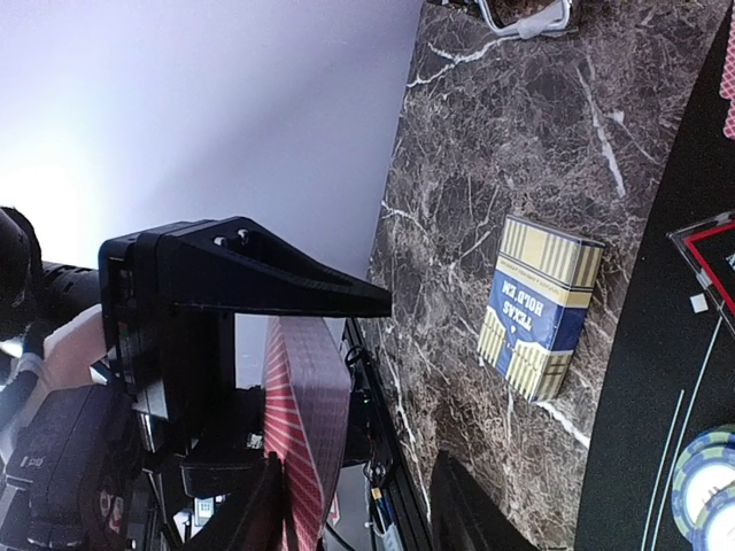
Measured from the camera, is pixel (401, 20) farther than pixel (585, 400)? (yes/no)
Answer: Yes
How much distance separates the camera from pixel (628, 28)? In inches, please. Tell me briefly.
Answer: Depth: 5.5 inches.
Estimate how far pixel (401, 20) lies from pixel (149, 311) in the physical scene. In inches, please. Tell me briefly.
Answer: About 20.2 inches, straight-line.
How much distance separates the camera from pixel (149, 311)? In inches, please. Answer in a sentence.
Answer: The camera is 4.6 inches from pixel (149, 311).
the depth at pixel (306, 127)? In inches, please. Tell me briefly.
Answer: 19.8 inches from the camera.
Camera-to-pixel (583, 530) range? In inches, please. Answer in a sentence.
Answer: It's roughly 5.9 inches from the lens.
